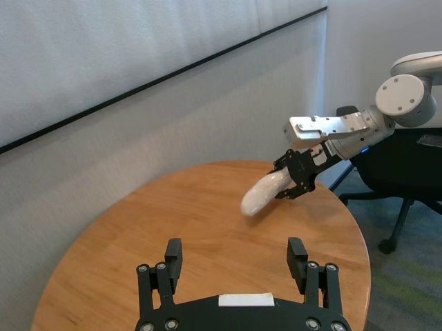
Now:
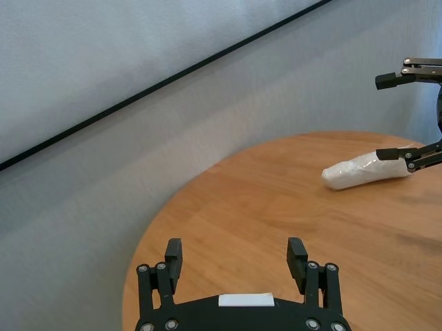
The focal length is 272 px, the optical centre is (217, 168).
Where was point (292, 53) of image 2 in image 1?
[202, 91]
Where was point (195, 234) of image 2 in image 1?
[111, 263]
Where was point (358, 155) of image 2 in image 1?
[256, 181]
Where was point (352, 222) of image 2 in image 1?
[248, 240]
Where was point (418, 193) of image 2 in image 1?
[295, 212]
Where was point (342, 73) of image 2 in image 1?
[246, 108]
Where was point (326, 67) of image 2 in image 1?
[232, 104]
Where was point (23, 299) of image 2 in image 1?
out of view
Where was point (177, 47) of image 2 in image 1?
[91, 83]
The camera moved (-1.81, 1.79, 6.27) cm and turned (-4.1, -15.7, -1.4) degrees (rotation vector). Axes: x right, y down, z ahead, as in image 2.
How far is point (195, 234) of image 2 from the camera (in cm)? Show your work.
Same point in image 1: (111, 263)
Lens distortion: small
Without the rotation = (111, 263) rotated by (4.1, 15.7, 1.4) degrees = (190, 235)
Disparity in x = 190 - 195 = -5 px, too small to triangulate
Depth by eye ≈ 52.2 cm
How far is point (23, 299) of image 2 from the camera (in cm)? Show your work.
Same point in image 1: out of view, so can't triangulate
Depth by eye ≈ 60.2 cm
